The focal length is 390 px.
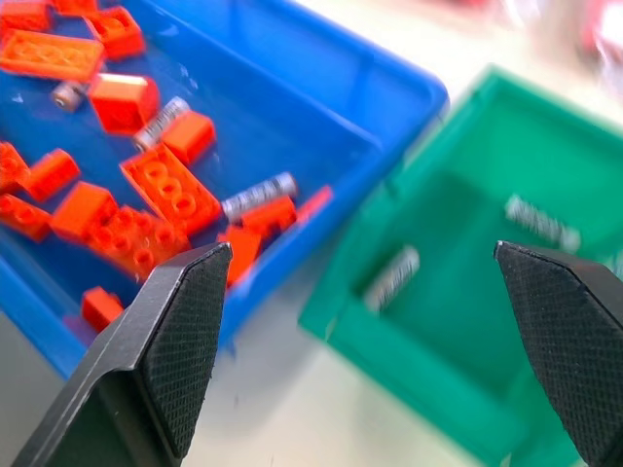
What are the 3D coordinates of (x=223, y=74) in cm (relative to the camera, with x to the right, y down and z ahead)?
(-5.9, -11.3, 27.2)

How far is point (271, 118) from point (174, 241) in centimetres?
11.2

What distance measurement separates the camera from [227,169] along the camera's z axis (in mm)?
235

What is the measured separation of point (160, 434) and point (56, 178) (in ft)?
0.647

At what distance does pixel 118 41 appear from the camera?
267mm

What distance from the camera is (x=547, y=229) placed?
0.756ft

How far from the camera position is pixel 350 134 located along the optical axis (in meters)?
0.254

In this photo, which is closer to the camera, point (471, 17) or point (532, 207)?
point (532, 207)

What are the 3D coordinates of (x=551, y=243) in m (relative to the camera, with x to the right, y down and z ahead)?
(0.148, 0.006, 0.230)

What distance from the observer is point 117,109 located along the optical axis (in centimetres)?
22.8

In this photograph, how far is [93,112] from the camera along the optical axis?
0.806 ft

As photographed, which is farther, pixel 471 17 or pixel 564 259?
pixel 471 17

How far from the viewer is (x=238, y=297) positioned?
0.145 metres

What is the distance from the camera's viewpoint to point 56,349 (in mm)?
123

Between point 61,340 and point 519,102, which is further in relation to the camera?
point 519,102

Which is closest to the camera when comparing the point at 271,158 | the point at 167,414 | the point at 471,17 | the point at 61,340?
the point at 167,414

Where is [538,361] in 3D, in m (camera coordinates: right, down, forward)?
(0.050, 0.028, 0.082)

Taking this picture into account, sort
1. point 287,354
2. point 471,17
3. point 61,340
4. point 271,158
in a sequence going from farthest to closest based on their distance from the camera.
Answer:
point 471,17 > point 271,158 > point 287,354 > point 61,340

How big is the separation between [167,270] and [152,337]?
1.8 centimetres

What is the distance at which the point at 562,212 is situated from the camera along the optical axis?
225 millimetres

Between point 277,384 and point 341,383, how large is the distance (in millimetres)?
29

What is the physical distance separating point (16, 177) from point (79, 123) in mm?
54

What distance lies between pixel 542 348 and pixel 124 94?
238 millimetres
